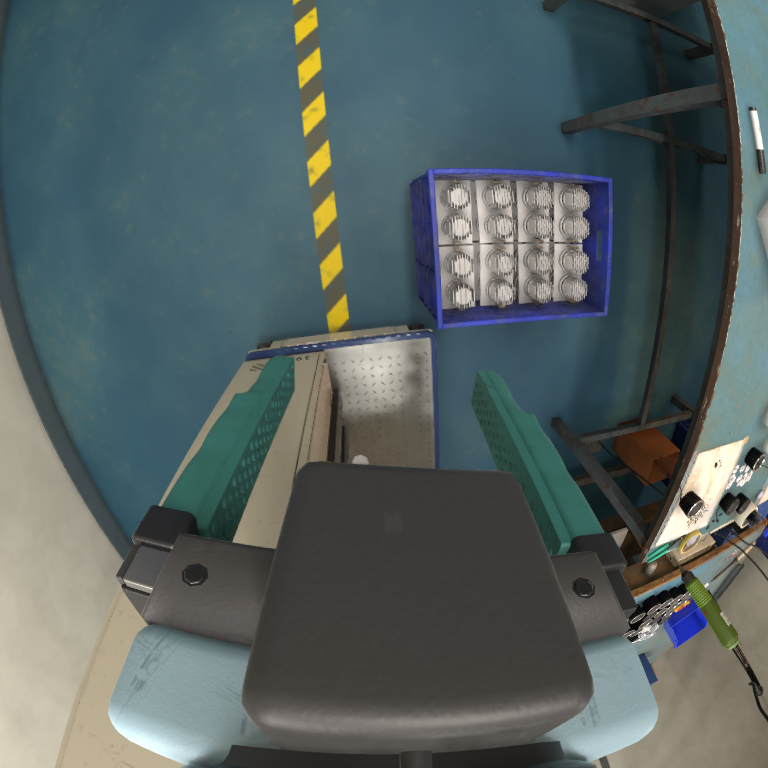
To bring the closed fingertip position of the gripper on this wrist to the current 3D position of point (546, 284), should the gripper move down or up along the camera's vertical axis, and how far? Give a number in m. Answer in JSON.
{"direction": "up", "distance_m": 0.273}

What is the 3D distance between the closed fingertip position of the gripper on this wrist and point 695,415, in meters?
0.894

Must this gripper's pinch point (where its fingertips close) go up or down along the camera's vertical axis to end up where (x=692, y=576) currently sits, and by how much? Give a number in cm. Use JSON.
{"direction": "down", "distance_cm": 43.9}

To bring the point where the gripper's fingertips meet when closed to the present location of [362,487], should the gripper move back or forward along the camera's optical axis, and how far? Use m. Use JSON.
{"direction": "back", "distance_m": 0.123}

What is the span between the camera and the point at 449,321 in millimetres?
955

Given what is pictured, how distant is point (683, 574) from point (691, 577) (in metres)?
0.023

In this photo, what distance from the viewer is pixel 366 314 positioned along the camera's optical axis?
4.104ft

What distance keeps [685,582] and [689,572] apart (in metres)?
0.025

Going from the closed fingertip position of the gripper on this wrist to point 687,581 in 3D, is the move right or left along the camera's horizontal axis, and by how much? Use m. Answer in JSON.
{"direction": "right", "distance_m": 0.688}

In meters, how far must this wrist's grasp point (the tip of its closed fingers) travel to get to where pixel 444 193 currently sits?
0.867

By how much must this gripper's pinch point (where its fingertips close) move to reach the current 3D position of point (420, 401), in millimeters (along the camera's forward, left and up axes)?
(1058, -118, -59)

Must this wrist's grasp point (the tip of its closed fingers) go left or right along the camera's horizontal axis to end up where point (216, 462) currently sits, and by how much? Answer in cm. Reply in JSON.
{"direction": "left", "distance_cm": 4.5}

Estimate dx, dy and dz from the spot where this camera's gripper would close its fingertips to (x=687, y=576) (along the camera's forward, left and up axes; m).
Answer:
(0.415, -0.689, -0.439)

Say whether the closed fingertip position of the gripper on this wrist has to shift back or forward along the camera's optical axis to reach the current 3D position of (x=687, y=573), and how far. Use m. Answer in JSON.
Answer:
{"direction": "forward", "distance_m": 0.419}

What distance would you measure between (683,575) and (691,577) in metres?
0.022

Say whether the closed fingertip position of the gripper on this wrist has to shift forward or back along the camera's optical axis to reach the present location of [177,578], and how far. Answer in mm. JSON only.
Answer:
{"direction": "back", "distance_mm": 118}

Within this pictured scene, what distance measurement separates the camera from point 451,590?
33mm

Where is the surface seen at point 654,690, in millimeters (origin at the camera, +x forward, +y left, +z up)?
(1940, -2403, -2723)

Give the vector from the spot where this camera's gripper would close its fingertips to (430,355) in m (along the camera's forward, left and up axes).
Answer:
(0.991, -0.143, 0.086)

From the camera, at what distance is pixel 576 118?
89.0 centimetres
